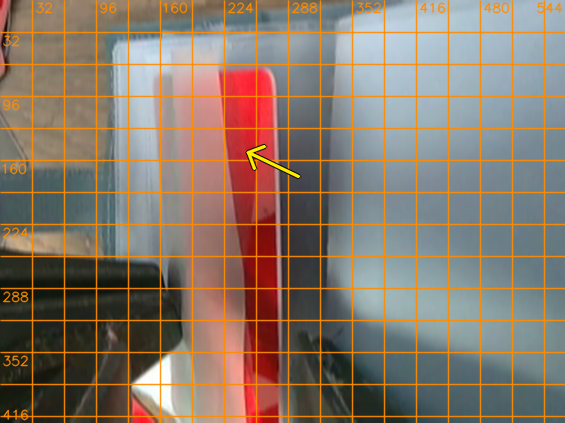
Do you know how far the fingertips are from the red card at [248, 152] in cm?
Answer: 3.8cm
